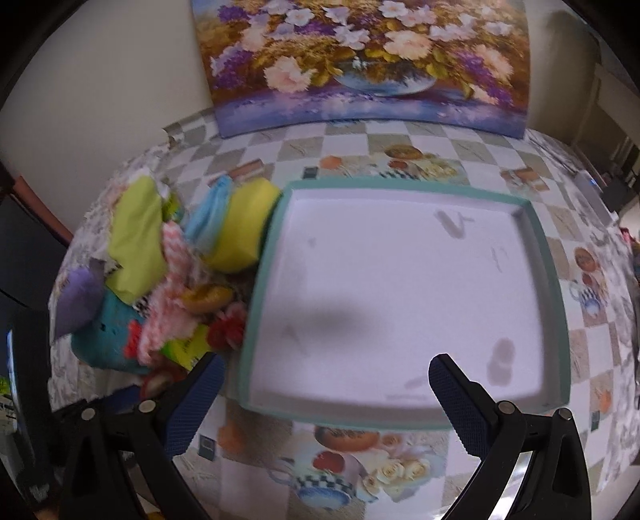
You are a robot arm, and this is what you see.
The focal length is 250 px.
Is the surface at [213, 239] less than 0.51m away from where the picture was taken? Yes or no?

Yes.

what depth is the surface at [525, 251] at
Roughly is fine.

0.21m.

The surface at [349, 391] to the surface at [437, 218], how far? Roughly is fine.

0.20m.

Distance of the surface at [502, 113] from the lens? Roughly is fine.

0.27m.

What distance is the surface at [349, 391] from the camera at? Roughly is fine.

0.18m.

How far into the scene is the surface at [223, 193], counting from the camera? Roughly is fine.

0.23m.

